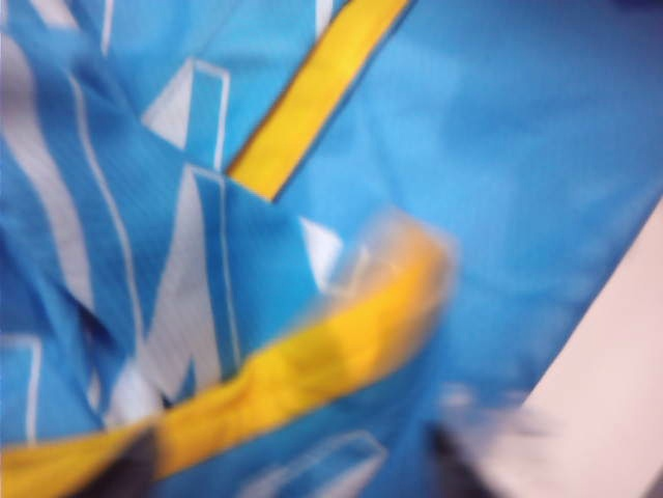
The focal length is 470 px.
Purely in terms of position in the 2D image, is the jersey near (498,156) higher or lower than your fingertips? Higher
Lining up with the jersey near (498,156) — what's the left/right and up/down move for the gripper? Right 0.071 meters, then up 0.021 meters
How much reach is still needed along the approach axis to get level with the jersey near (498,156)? 0.118 meters
